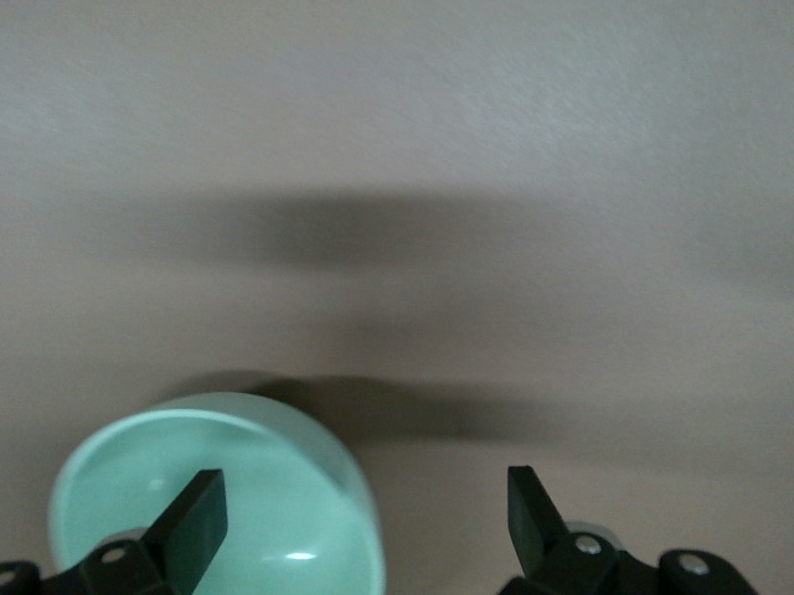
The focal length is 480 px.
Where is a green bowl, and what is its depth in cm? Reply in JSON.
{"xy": [304, 533], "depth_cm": 23.3}
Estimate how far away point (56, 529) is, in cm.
19.8
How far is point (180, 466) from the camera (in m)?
0.231
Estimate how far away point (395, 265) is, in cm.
20.3
